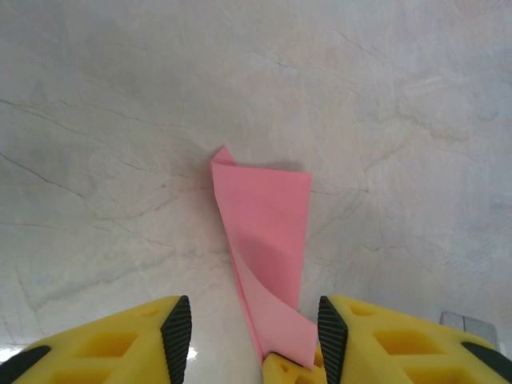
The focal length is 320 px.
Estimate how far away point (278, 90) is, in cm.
20.4
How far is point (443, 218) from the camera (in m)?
0.344
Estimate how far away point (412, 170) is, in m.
0.302
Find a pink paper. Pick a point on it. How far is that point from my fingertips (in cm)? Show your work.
Where the fingertips would meet: at (254, 311), depth ≈ 9.3 cm
Pink paper: at (264, 203), depth ≈ 20.2 cm
Ahead = object depth - fingertip depth = 20.2 - 9.3 = 10.9 cm
Right of the fingertips ≈ 0.7 cm
Down from the fingertips ≈ -2.8 cm
Distance = √(ahead² + right² + down²) = √(10.9² + 0.7² + (-2.8)²) = 11.3 cm
